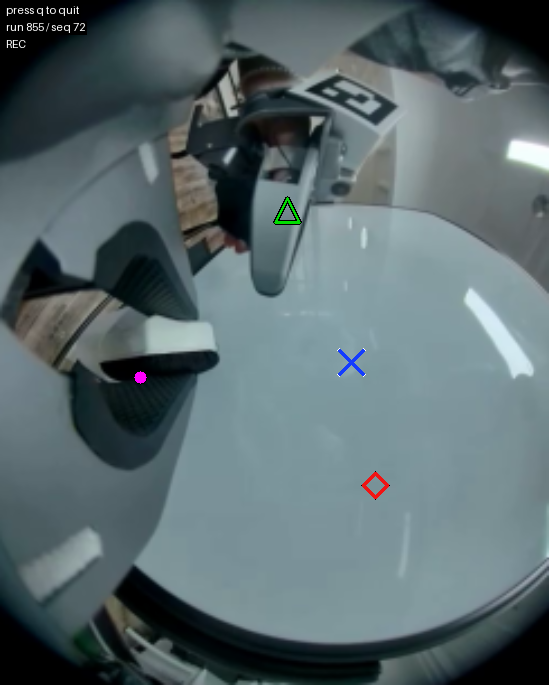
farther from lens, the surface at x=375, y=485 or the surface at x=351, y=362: surface at x=351, y=362
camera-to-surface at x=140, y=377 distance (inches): 2.9
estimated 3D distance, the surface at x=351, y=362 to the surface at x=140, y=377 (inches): 5.6
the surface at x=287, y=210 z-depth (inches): 3.2
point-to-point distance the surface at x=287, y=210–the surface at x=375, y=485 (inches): 6.6
